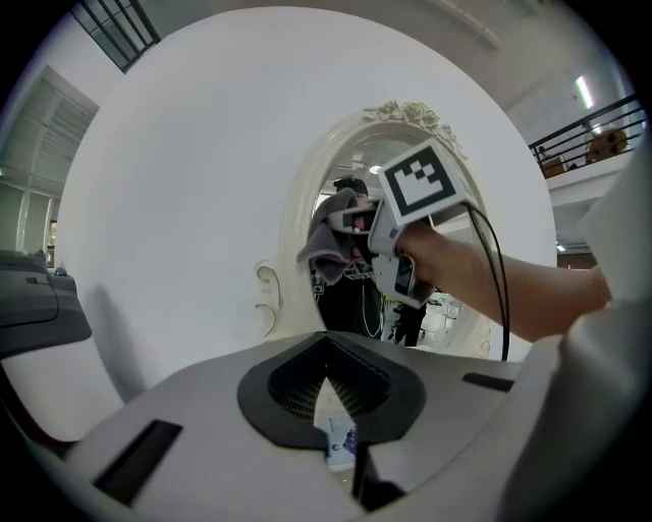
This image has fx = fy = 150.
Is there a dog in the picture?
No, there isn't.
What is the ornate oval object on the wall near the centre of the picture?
It is a mirror with a decorative cream-white frame.
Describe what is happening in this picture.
In a wide-angle view, an arm holds a white device with a black-and-white square marker in front of an ornate mirror on a white wall, with a gripper in the foreground.
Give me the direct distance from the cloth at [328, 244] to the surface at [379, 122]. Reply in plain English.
Measured in 3D, the distance from the cloth at [328, 244] to the surface at [379, 122] is 11.6 inches.
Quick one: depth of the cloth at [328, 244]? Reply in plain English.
The camera depth at the cloth at [328, 244] is 8.8 inches.
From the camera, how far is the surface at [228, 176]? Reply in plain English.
The image puts the surface at [228, 176] at a depth of 9.3 inches.
